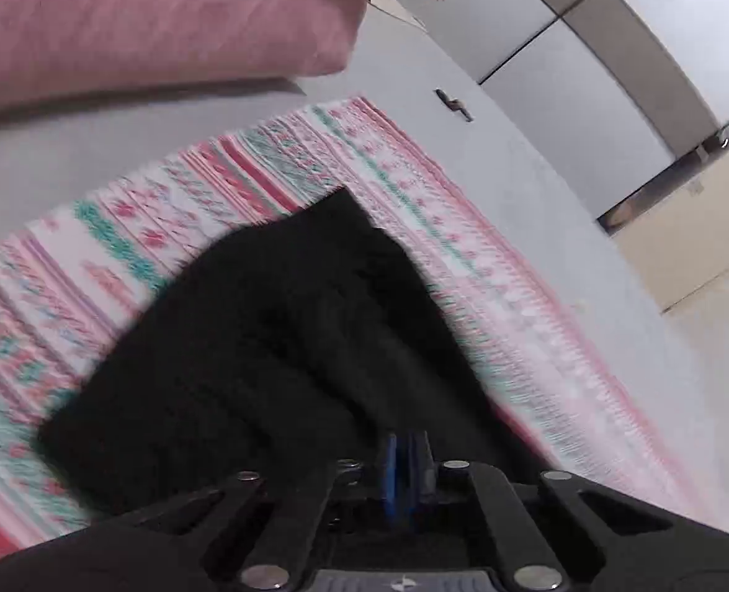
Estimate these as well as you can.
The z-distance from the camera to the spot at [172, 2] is 0.222 m.
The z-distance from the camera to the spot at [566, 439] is 0.438 m.
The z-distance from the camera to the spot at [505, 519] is 0.071 m.
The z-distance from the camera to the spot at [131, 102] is 0.300 m.
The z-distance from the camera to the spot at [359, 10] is 0.375 m.
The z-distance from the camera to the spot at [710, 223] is 1.979 m.
